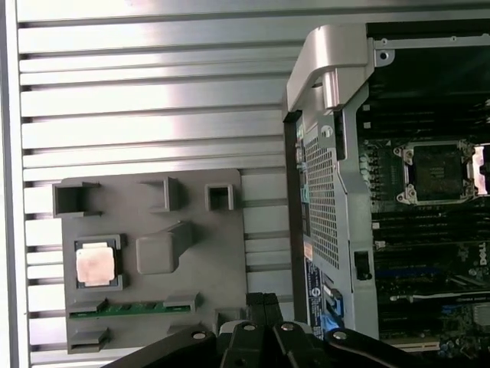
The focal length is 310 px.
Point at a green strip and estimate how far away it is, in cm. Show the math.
Position in the image: (132, 308)
Edges: (77, 312), (189, 306)
Size in pixels = √((189 − 77)² + (312 − 306)²) = 112 px
Actual size ≈ 12.6 cm
Depth = focal length × actual size ÷ size in pixels = 310 × 12.6 ÷ 112 = 34.9 cm
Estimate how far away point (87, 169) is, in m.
0.373
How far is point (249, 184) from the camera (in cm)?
37.6
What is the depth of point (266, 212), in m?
0.375
